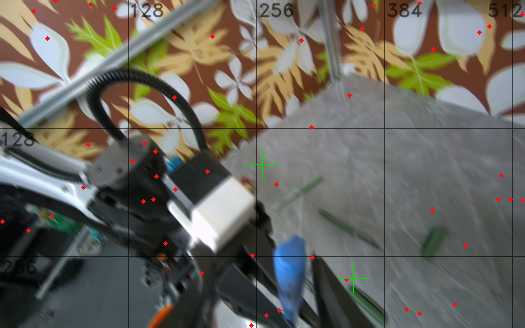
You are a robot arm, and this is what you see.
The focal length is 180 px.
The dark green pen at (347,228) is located 32 centimetres from the end effector's fingertips.
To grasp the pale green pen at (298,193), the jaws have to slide right.
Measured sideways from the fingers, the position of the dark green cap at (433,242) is 28 centimetres to the right.
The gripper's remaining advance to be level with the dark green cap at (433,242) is 14 centimetres.
